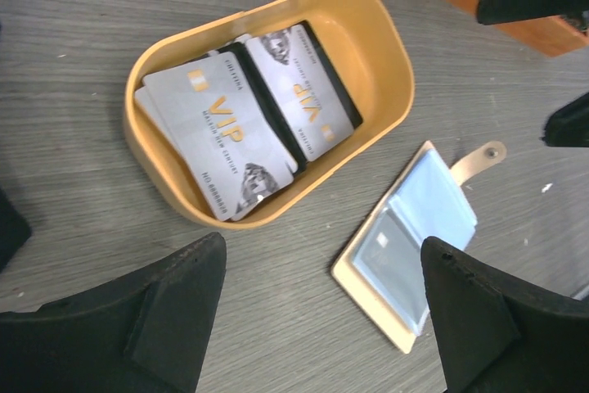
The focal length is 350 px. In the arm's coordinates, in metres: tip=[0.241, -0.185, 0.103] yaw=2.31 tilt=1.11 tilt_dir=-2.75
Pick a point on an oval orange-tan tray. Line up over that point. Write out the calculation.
Oval orange-tan tray: at (352, 26)
Spot straight below the gripper: (242, 242)
Offset right in the image ≈ 0.071 m
Offset up in the image ≈ 0.161 m
Image right, in the arm's axes = (cos(yaw), sin(yaw)) = (cos(2.31), sin(2.31)) = (-0.674, 0.739)
Image up, in the arm's axes = (-sin(yaw), cos(yaw)) = (-0.739, -0.674)
Move = offset right * image right + offset up * image up = 0.071 * (-0.674, 0.739) + 0.161 * (-0.739, -0.674) = (-0.167, -0.056) m
Goal = tip + move = (0.241, -0.185) + (-0.167, -0.056) = (0.074, -0.241) m
Length of the move = sqrt((-0.167)^2 + (-0.056)^2) = 0.176 m
Lined up before the move (within 0.02 m)? 0.176 >= 0.02, so no
